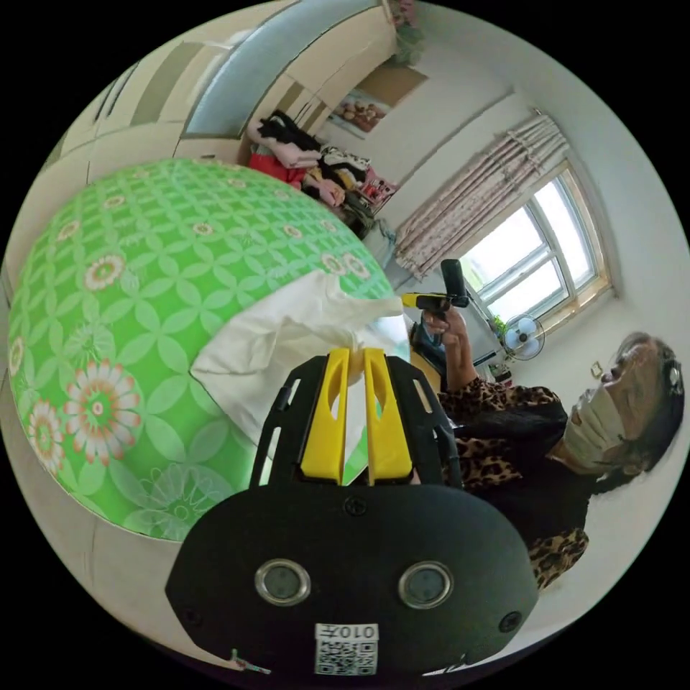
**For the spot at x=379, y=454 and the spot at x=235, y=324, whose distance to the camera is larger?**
The spot at x=235, y=324.

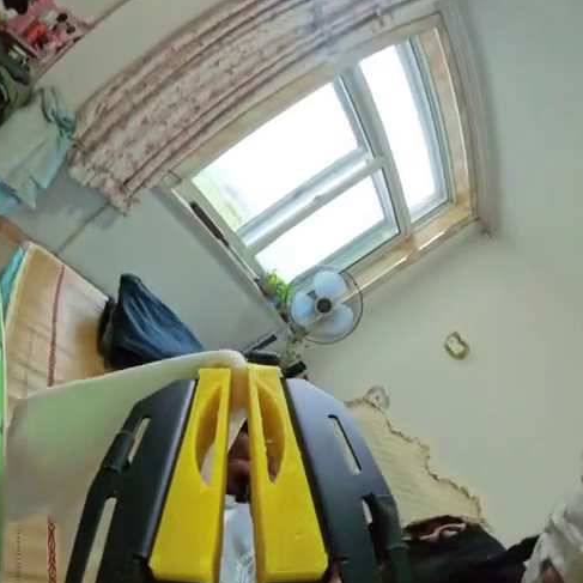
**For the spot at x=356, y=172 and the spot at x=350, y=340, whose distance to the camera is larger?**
The spot at x=350, y=340.

